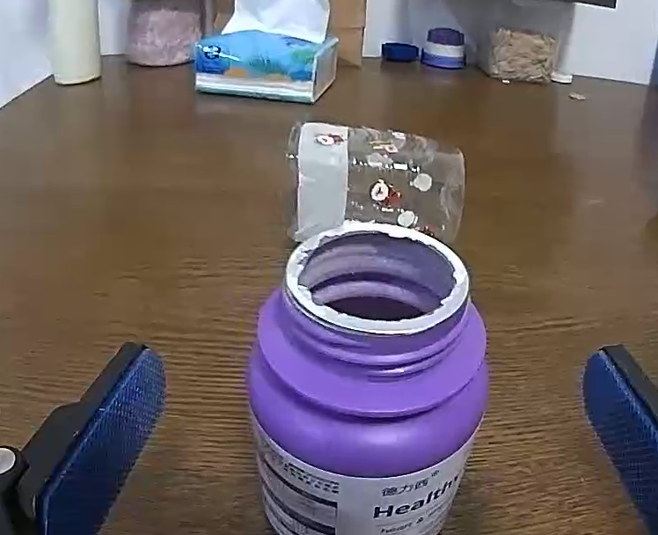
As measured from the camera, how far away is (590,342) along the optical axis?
0.810 ft

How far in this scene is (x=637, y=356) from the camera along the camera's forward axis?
23.6 centimetres

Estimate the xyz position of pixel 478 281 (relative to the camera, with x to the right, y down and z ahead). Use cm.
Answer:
(8.2, 0.8, 28.9)

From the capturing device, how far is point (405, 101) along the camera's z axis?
0.560 m

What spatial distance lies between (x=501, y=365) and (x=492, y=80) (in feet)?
1.766

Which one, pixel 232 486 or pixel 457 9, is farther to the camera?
pixel 457 9

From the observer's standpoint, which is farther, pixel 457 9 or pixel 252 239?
pixel 457 9

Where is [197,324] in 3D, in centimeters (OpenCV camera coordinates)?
(-6.3, 2.8, 25.3)

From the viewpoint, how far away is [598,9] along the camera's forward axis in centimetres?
69.7

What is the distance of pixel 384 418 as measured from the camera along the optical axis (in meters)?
0.115

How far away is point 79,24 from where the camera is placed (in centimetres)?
55.0

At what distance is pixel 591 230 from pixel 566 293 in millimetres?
87

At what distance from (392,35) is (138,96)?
1.287 ft

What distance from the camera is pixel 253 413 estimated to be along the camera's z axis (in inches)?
5.10

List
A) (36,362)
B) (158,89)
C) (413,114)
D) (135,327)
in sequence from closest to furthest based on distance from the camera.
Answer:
1. (36,362)
2. (135,327)
3. (413,114)
4. (158,89)

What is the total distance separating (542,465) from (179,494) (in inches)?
5.29

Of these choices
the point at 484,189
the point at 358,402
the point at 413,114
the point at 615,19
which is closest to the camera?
the point at 358,402

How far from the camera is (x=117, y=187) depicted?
0.365 metres

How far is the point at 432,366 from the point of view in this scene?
11.5 centimetres

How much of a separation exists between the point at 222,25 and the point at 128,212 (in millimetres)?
440

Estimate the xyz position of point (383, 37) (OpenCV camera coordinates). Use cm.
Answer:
(7.8, -33.5, 73.9)

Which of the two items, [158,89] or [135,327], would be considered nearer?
[135,327]
